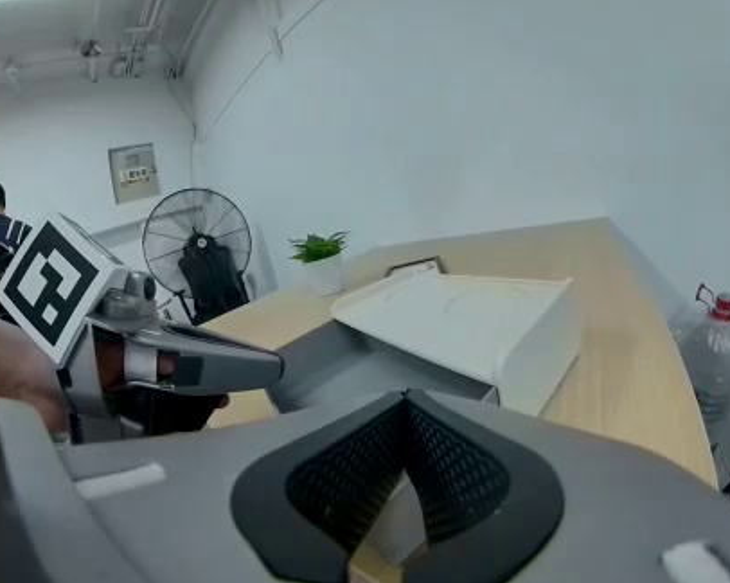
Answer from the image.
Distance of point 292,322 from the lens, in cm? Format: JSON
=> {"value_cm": 58.3}
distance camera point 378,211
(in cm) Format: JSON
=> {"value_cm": 124.3}
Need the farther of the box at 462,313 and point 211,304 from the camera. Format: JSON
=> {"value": "point 211,304"}
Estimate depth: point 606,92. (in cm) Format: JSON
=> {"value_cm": 47.8}
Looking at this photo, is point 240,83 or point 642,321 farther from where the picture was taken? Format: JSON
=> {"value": "point 240,83"}
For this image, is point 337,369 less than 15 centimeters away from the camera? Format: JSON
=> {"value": false}
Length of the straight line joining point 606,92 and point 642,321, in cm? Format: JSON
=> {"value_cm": 79.1}
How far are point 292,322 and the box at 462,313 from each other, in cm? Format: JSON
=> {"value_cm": 42.6}
